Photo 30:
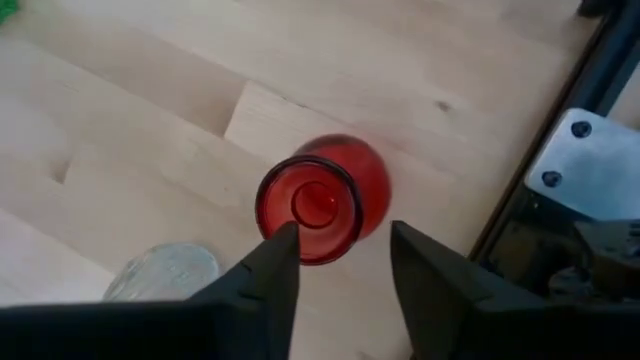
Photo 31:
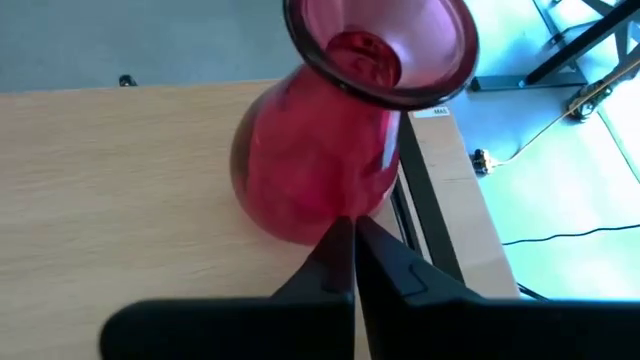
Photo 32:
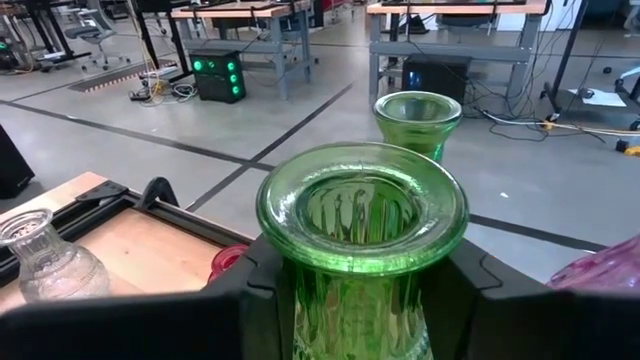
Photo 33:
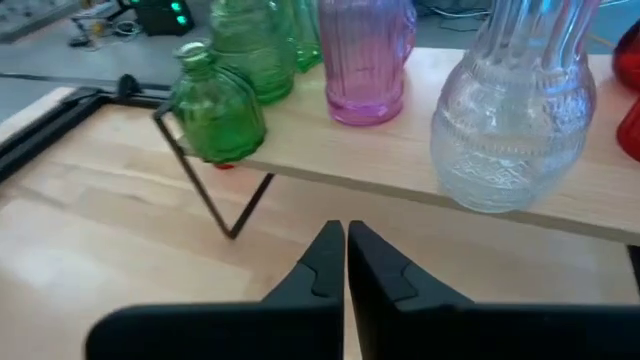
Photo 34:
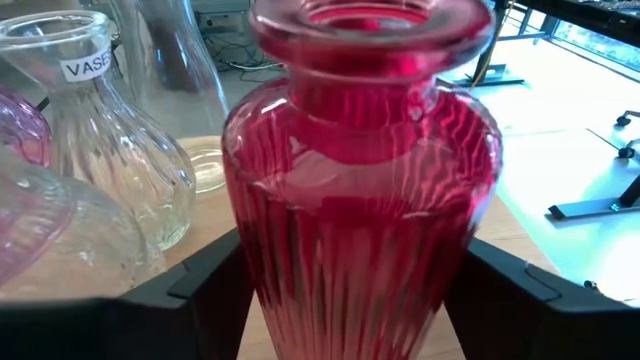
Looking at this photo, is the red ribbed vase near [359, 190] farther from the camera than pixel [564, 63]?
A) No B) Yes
A
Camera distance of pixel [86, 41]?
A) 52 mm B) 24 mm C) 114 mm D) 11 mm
C
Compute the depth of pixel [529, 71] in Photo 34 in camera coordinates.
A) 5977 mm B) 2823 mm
B
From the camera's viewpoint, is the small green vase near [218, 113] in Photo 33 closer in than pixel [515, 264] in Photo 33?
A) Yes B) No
A
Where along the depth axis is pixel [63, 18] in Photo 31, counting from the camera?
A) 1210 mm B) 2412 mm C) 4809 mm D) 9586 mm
A
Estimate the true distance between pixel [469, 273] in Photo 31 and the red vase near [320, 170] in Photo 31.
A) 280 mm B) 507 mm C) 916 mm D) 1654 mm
A
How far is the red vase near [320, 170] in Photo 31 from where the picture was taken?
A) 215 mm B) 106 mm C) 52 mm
B
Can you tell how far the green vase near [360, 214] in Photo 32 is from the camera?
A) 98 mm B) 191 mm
A
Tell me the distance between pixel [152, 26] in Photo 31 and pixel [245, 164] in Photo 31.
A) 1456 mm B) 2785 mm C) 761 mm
A
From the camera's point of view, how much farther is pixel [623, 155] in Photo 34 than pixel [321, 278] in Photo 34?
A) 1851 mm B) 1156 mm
A
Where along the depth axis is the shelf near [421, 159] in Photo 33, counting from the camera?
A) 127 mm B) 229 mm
B
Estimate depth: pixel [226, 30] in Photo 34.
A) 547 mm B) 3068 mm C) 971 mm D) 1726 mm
B
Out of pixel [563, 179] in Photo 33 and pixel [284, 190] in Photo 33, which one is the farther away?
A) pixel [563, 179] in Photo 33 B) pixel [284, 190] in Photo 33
B
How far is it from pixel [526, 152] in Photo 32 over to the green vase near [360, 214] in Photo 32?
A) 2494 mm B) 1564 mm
A
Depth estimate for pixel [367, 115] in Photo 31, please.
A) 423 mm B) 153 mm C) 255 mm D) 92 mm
D
